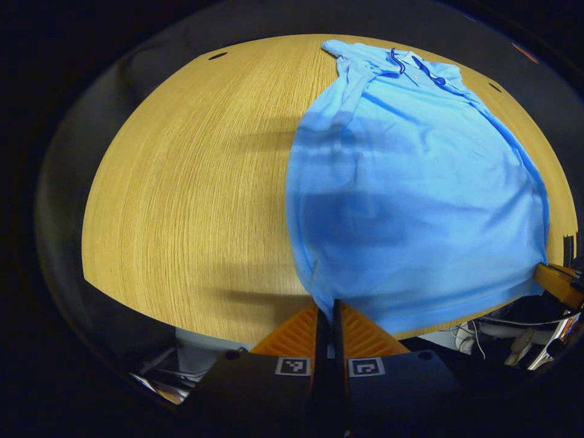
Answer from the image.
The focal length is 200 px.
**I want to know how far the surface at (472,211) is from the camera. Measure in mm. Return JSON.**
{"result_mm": 133}

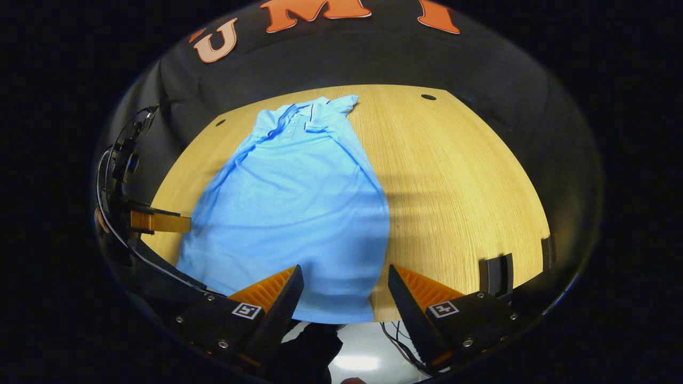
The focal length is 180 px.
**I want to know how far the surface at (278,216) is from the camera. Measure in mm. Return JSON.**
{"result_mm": 221}

